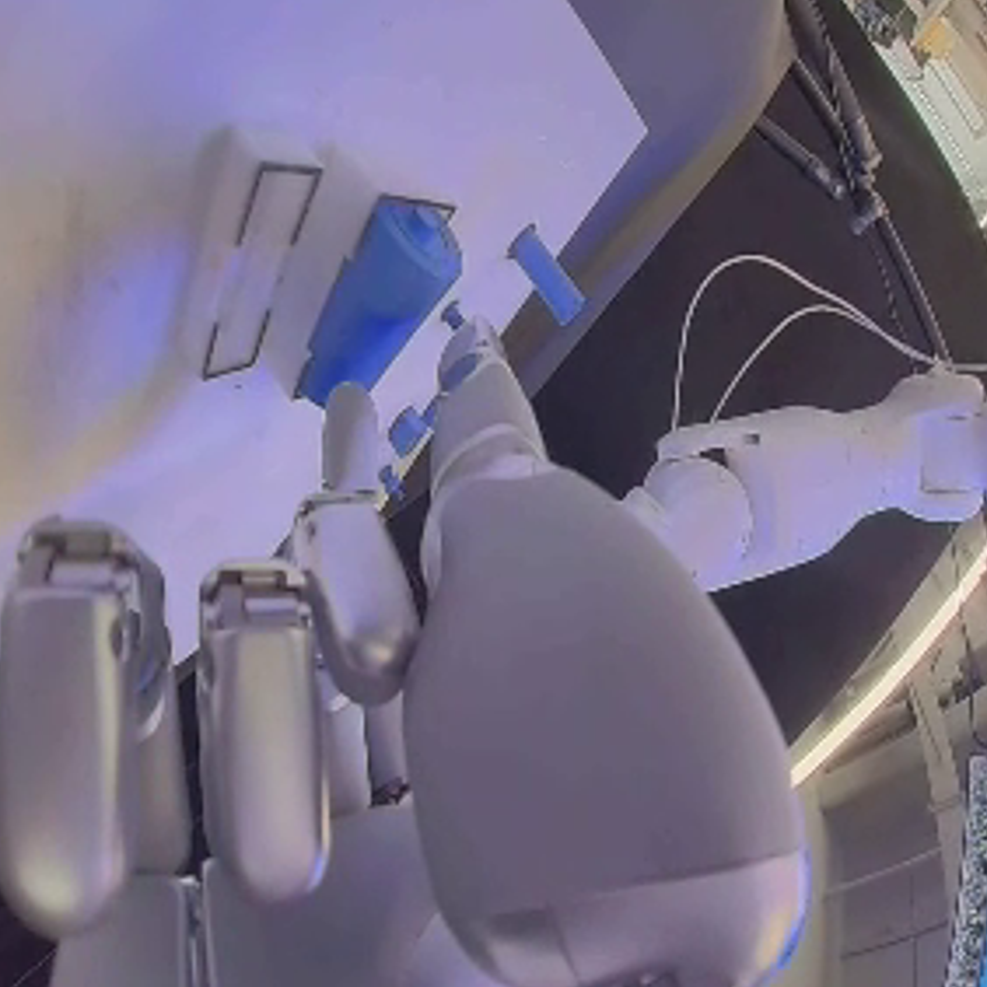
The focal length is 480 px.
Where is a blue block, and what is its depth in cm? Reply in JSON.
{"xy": [379, 295], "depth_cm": 12.7}
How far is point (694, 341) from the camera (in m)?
0.66
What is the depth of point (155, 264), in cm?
9.4
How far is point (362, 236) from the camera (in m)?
0.12
